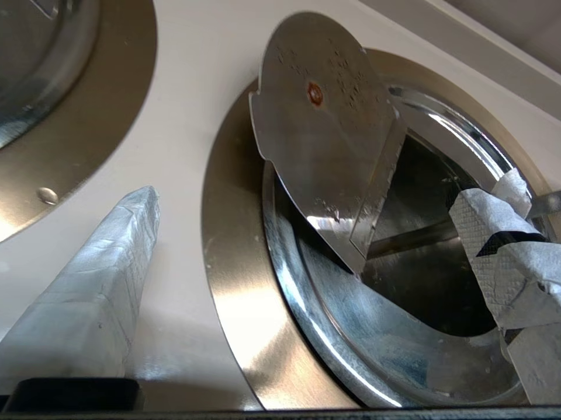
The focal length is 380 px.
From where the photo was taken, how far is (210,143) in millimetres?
204

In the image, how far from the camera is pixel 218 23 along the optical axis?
0.773 feet

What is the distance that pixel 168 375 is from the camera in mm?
151

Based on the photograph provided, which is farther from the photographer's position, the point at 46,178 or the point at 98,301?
the point at 46,178

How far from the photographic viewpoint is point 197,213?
0.185 metres

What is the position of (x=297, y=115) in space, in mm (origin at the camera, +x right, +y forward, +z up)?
(9, 193, 48)

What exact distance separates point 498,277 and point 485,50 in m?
0.296

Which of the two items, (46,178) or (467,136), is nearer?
(46,178)

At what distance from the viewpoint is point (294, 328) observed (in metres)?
0.181

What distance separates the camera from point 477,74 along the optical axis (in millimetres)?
337

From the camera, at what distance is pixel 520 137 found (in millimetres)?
331

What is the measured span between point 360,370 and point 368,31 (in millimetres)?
252

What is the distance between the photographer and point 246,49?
240 millimetres

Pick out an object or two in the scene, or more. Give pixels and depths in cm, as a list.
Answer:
- stainless lid (326, 129): 20.9 cm
- countertop well (233, 279): 18.0 cm

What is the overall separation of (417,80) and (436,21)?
0.198 ft

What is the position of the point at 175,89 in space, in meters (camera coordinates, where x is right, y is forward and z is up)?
(-0.058, 0.206, 0.066)

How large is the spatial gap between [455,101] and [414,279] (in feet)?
0.531
